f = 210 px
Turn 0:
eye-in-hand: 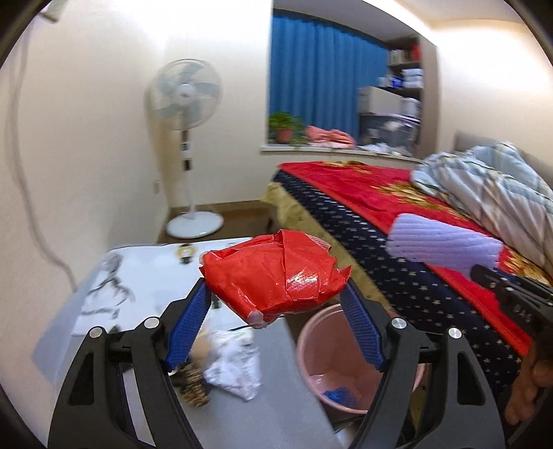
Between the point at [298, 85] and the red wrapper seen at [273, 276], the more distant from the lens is the point at [298, 85].
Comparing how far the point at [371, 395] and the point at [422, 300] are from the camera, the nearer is the point at [422, 300].
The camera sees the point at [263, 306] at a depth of 3.6 inches.
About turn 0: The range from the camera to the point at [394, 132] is 73.8 inches.
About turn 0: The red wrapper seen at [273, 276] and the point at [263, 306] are 0.6 inches apart.
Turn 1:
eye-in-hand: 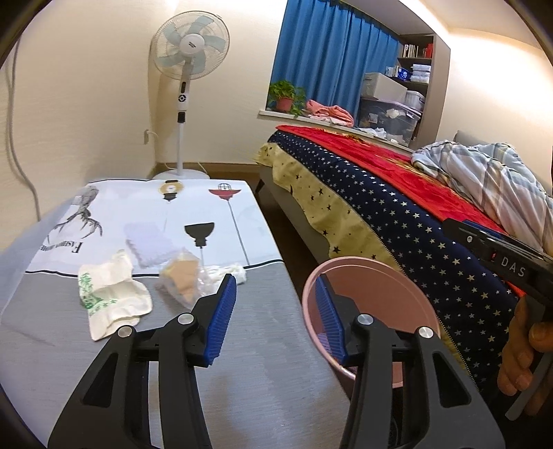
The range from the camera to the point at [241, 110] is 53.2 inches.
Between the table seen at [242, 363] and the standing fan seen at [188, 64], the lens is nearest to the table.
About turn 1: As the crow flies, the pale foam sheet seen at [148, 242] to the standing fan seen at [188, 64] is 43.3 inches.
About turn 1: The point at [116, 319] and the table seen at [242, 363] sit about 6.0 inches from each other.
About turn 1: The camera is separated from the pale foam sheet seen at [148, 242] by 12.2 inches.
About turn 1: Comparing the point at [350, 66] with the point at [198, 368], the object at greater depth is the point at [350, 66].
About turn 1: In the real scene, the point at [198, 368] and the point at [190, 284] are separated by 3.8 inches, point to point.
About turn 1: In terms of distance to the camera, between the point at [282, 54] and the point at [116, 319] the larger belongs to the point at [282, 54].
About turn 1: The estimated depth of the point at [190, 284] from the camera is 8.7 inches.
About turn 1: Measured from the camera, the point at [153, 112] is 42.3 inches away.
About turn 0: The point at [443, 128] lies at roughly 75.2 inches from the camera.
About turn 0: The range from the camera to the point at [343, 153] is 68.4 inches.
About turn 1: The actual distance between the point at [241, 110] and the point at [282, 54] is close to 40.6 inches.
